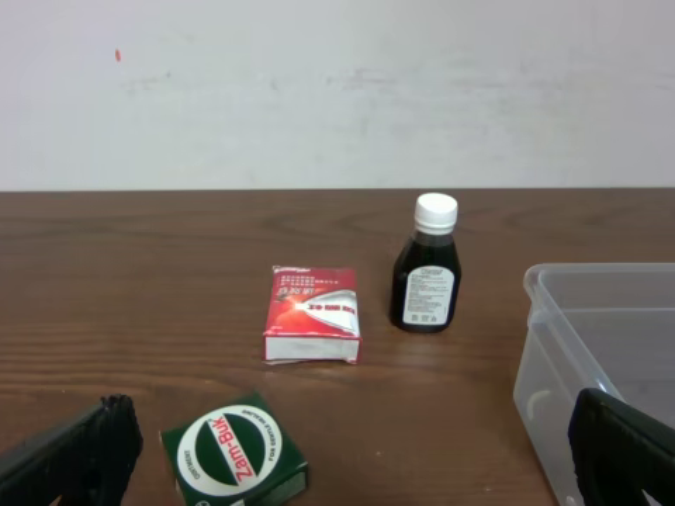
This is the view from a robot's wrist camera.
(1) Stitching this image onto the left end of a panorama, would the container at (660,332) sit nearer the stitch line than the far edge?
Solution: Yes.
(2) Say someone nudges the container at (660,332) straight away from the middle of the picture. Would it slide left or right?
Solution: Right.
